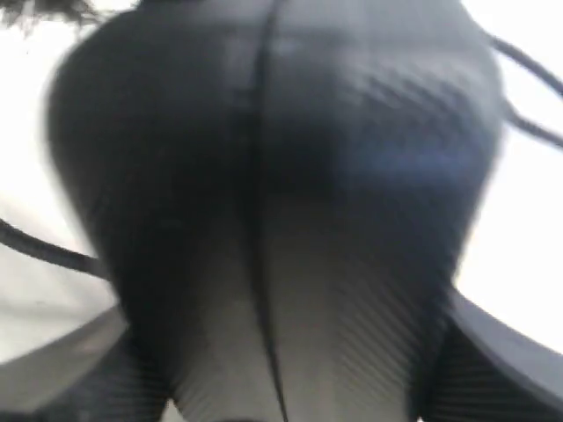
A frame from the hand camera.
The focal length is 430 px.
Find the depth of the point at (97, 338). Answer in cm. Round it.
8cm.
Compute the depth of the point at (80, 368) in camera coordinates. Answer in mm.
68mm.
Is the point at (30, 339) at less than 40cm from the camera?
Yes.
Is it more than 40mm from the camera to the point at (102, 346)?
Yes.
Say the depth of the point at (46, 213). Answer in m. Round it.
0.21m.
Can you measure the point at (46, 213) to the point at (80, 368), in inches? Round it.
7in.
